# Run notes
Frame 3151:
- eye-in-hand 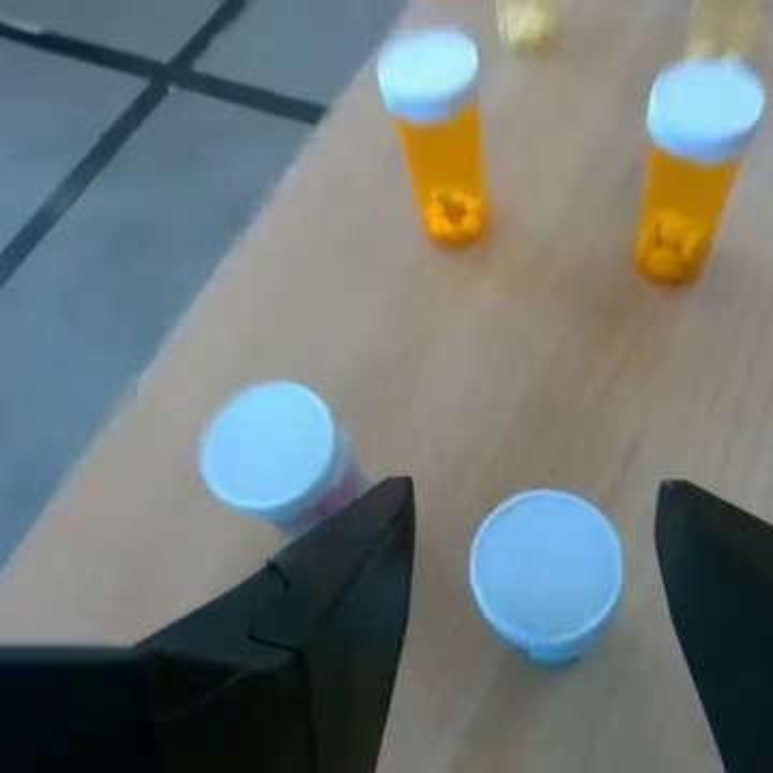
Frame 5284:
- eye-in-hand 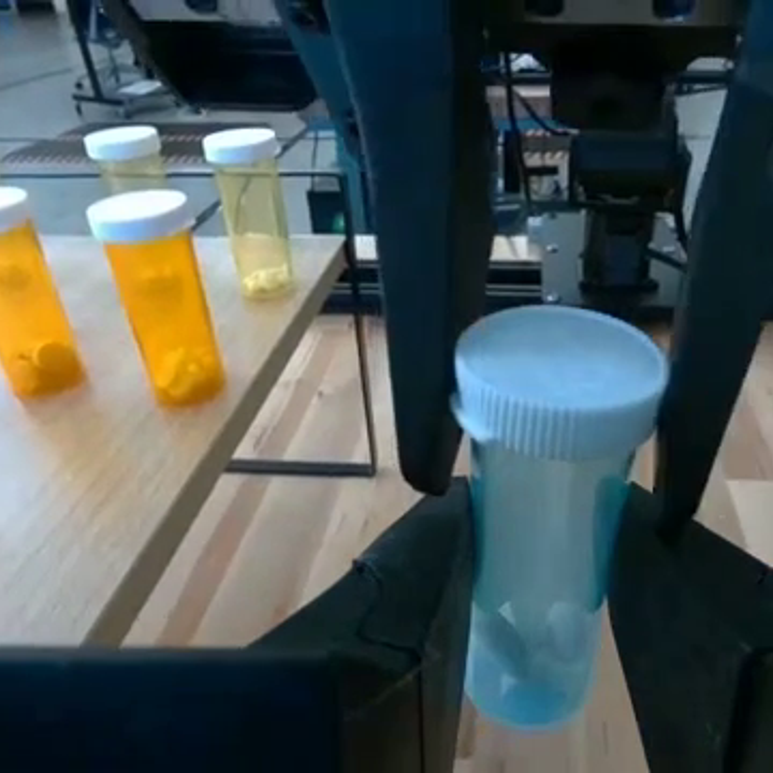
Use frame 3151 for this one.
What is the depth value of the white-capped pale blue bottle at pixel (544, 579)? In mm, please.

Its depth is about 117 millimetres.

